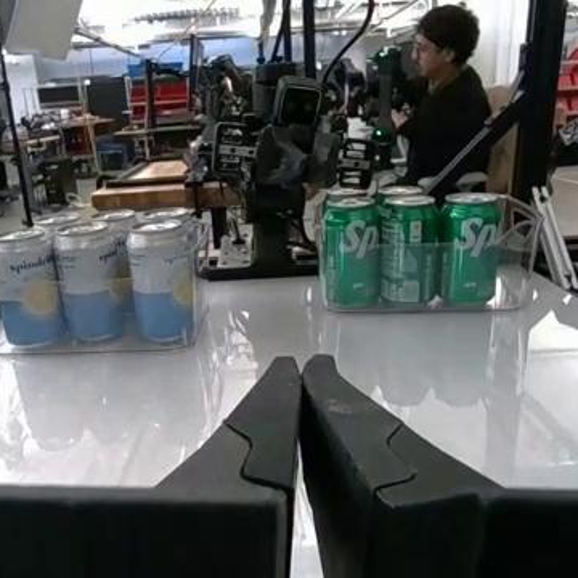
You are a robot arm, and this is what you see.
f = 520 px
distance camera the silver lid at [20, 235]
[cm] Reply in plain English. From where the picture was taken, the silver lid at [20, 235] is about 55.6cm away.
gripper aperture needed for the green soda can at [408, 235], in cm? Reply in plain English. The physical width of the green soda can at [408, 235] comes out to 6.1cm.
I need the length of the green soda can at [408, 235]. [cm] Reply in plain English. The true length of the green soda can at [408, 235], not its pixel size, is 12.1cm.
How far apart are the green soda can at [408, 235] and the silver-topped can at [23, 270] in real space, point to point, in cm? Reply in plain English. The Euclidean distance from the green soda can at [408, 235] to the silver-topped can at [23, 270] measures 41.8cm.
